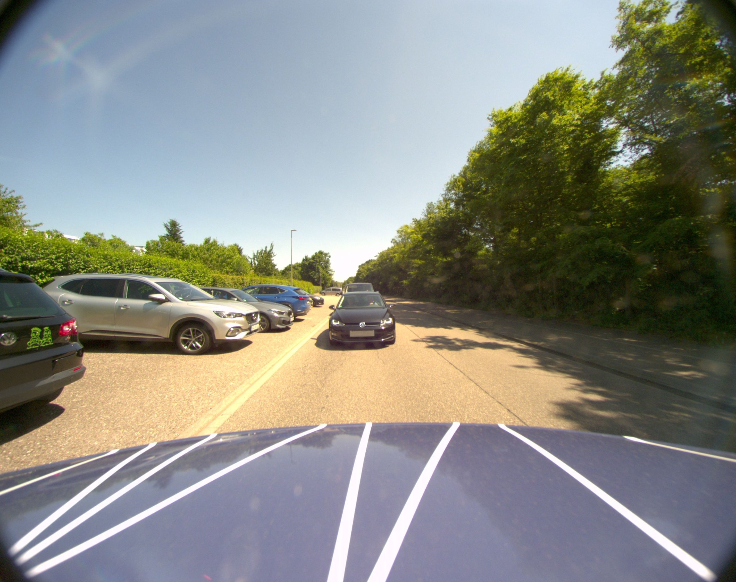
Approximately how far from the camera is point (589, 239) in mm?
9785

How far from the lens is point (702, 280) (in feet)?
27.2

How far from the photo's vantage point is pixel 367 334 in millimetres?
6204

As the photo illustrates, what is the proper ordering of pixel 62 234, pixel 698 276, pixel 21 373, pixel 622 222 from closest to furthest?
pixel 21 373
pixel 698 276
pixel 622 222
pixel 62 234

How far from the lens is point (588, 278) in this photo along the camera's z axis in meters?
9.31

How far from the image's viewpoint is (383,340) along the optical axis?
624cm

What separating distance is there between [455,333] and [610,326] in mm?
5763

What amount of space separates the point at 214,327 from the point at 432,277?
101ft

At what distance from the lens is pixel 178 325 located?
17.5 feet

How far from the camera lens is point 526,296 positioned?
16130 millimetres

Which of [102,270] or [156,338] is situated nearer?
[156,338]

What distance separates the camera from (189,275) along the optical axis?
1260 cm

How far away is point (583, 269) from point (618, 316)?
2.09m

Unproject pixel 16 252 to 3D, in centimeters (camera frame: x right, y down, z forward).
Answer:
(-845, -99, 618)

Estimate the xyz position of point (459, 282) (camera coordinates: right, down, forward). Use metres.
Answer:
(9.53, -1.21, 27.46)

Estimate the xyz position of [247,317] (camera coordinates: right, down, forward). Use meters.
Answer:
(-2.88, 0.57, 6.11)

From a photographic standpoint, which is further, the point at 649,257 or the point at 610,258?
the point at 610,258

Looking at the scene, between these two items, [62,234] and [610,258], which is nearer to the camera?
[610,258]

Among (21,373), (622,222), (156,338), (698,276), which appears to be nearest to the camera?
(21,373)

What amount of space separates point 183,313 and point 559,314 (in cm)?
1583

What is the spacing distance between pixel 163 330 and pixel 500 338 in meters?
9.73

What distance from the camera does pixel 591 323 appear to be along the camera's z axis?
1119 centimetres

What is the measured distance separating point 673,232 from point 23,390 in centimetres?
1401
